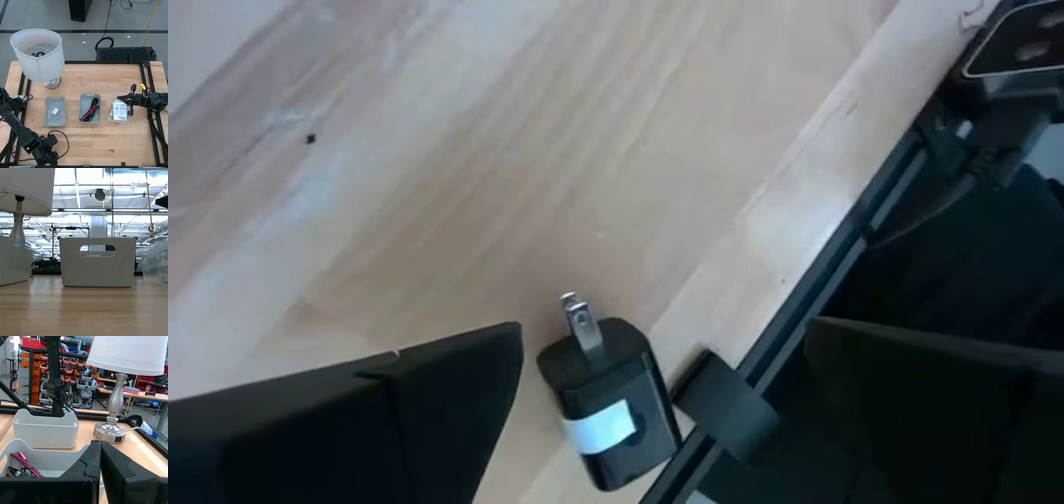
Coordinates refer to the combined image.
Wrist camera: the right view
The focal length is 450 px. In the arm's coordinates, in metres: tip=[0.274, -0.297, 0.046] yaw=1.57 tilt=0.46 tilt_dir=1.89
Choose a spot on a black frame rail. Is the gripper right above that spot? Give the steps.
Black frame rail: at (772, 345)
Spot straight below the gripper: (572, 277)
Offset right in the picture ≈ 0.097 m
Offset up in the picture ≈ -0.044 m
Picture right, in the arm's axes = (cos(yaw), sin(yaw)) = (cos(1.57), sin(1.57)) = (0.001, 1.000)
Picture up, in the arm's axes = (-sin(yaw), cos(yaw)) = (-1.000, 0.001)
Move = offset right × picture right + offset up × picture up = 0.097 × (0.001, 1.000) + (-0.044) × (-1.000, 0.001) = (0.044, 0.097) m
Goal = tip + move = (0.274, -0.297) + (0.044, 0.097) = (0.318, -0.200) m
Length of the move = √(0.044² + 0.097²) = 0.107 m
Lined up (within 0.02 m)? 0.107 ≥ 0.02, so no
